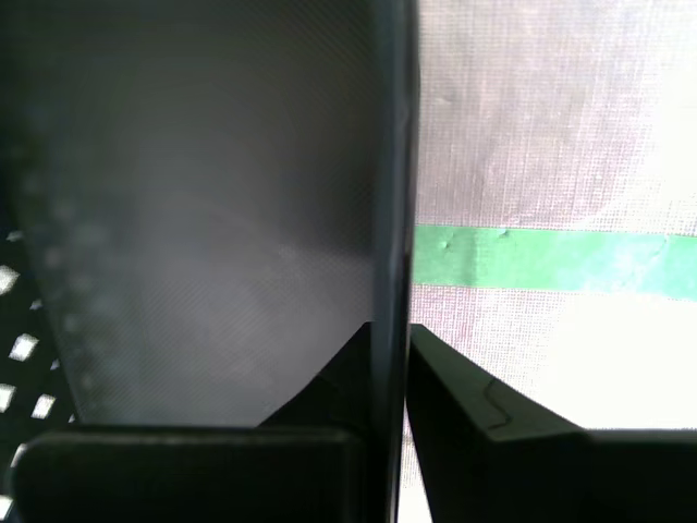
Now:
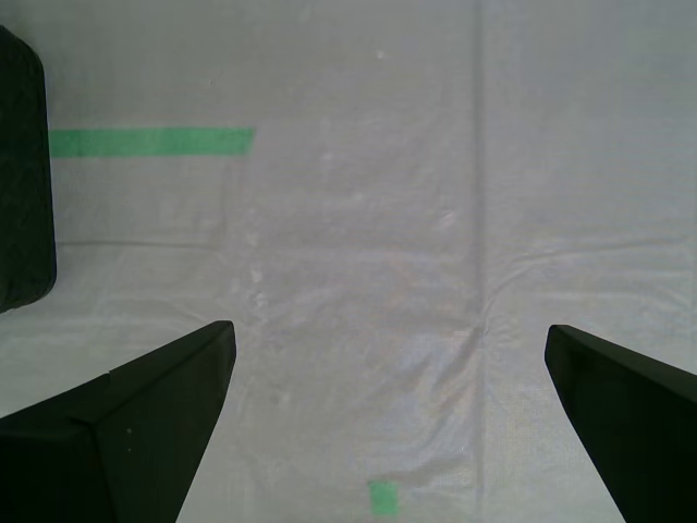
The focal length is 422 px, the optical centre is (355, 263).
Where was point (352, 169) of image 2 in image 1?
out of view
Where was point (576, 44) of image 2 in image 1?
out of view
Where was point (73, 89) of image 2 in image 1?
[475, 131]
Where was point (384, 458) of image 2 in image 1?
out of view
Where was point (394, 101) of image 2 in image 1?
out of view
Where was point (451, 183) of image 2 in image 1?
out of view
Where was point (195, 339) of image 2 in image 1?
on the gripper
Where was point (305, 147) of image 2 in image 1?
out of view
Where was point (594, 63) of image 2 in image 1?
out of view
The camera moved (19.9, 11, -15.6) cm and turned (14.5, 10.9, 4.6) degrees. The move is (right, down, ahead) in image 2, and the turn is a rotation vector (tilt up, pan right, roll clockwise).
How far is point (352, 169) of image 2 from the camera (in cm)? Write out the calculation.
Match in image 1: out of view, so can't triangulate
Estimated depth: about 29.9 cm
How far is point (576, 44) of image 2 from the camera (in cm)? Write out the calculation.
Match in image 1: out of view, so can't triangulate
Estimated depth: about 30.6 cm
